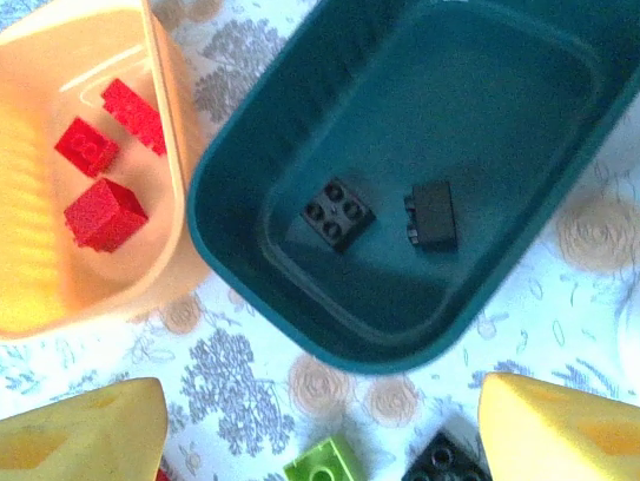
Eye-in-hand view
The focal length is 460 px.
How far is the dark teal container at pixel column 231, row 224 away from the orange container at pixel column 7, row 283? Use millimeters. About 164 millimeters.
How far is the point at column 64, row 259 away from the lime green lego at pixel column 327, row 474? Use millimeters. About 248 millimeters.
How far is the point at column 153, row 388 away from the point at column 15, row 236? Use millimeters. About 301 millimeters.
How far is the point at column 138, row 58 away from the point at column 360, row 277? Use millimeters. About 265 millimeters.
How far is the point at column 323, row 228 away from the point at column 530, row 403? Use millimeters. About 196 millimeters.
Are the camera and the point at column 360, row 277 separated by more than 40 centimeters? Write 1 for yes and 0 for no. 0
